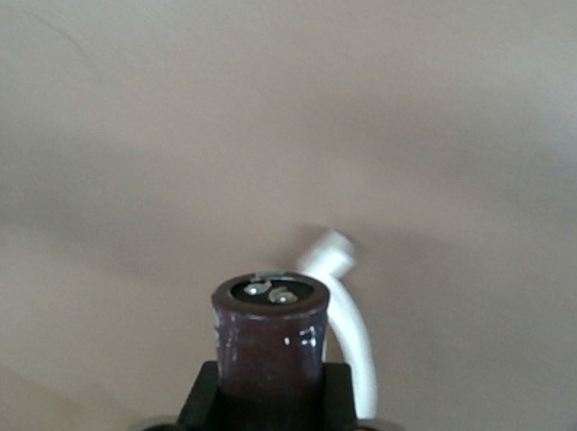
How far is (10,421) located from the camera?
1.019 ft

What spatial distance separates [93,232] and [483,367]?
0.210m

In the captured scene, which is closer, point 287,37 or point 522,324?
point 287,37

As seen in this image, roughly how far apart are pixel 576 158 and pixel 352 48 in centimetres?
11.8

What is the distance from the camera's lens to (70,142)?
0.263 m

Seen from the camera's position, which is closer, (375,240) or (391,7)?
(391,7)

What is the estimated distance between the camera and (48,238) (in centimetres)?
27.8

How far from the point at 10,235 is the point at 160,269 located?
74 millimetres

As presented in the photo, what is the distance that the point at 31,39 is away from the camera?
250mm

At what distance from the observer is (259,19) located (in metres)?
0.244

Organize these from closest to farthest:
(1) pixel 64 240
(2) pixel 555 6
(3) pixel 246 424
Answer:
(3) pixel 246 424, (2) pixel 555 6, (1) pixel 64 240

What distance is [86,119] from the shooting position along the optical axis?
0.852 ft

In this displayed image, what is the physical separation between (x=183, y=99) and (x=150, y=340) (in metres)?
0.125

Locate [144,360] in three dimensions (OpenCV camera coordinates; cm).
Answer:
(-7.4, 7.5, 29.7)

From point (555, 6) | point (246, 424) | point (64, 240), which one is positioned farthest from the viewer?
point (64, 240)

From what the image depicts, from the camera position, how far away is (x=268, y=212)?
0.271 metres

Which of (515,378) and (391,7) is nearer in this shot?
(391,7)

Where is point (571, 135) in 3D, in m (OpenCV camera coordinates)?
(0.132, -0.037, 0.255)

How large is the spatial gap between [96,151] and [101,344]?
101 millimetres

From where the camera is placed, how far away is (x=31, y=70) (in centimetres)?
25.4

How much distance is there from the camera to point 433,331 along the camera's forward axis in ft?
0.943

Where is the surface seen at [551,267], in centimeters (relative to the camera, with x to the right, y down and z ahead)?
(13.1, 2.6, 27.5)

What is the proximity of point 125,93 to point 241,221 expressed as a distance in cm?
7.9
